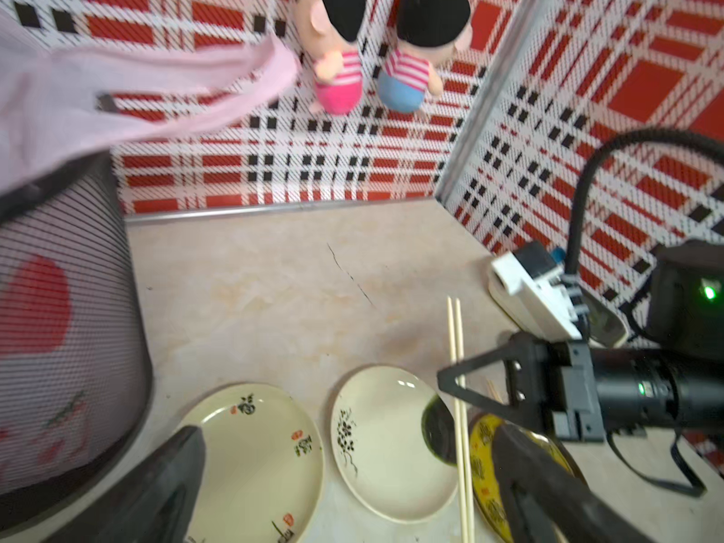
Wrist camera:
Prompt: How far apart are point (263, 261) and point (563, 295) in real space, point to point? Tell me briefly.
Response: It comes to 393 millimetres.

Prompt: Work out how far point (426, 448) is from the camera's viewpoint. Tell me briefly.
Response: Point (426, 448) sits about 352 millimetres away.

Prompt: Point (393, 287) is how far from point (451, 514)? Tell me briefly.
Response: They're about 295 millimetres apart.

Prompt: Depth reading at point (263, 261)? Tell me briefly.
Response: 481 millimetres, roughly.

